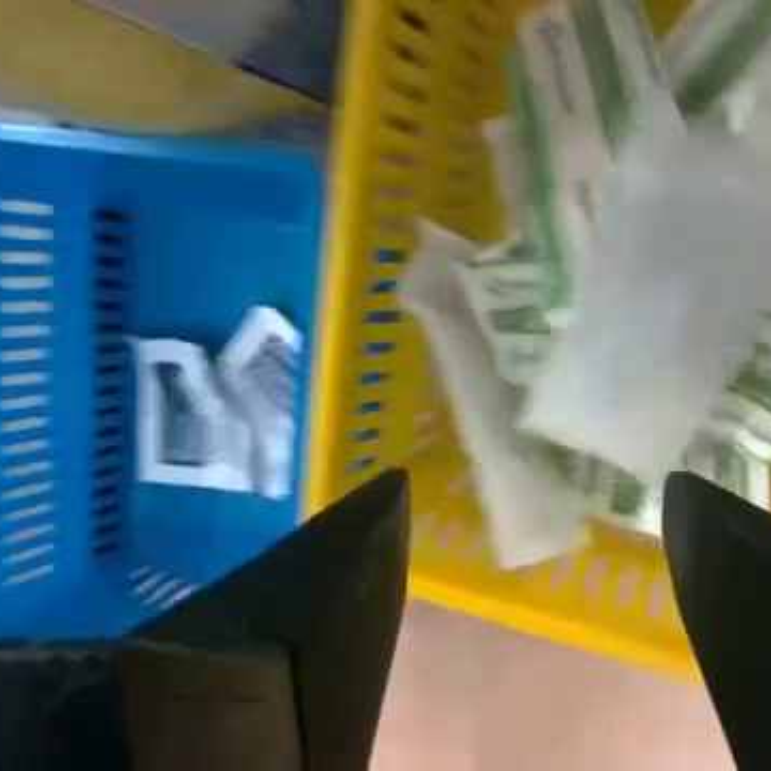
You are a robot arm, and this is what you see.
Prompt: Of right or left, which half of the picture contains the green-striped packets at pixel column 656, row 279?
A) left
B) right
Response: B)

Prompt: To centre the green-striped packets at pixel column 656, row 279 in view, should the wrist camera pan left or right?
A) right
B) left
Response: A)

